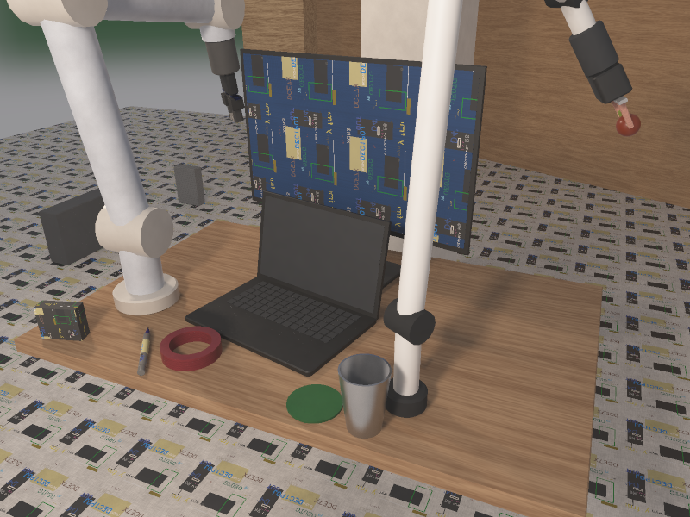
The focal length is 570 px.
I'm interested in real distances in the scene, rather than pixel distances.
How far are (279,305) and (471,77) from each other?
0.572 metres

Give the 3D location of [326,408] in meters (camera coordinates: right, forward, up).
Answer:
(-0.029, 0.899, -0.237)

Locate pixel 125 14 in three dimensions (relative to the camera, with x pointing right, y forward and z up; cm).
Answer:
(-38.6, 100.4, 43.0)

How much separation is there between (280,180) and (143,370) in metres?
0.558

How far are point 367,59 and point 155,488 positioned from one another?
1289 millimetres

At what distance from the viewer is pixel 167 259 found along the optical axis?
140.0 centimetres

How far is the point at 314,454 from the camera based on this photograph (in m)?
1.722

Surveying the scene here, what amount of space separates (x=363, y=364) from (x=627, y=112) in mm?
640

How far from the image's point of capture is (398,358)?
857 mm

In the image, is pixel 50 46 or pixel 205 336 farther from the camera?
pixel 205 336

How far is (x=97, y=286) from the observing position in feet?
8.838

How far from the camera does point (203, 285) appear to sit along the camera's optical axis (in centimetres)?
127.9

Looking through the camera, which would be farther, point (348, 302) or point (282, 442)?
point (282, 442)

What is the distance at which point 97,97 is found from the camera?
964 mm

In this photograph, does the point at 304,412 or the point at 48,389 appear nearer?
the point at 304,412

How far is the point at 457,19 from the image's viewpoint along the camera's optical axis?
0.670m

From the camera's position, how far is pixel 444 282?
1285 millimetres

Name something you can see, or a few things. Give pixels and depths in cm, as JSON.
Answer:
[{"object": "monitor", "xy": [358, 137], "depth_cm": 117.5}, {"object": "coaster", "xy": [314, 403], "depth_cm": 91.0}, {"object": "ball", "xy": [624, 127], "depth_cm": 102.3}]
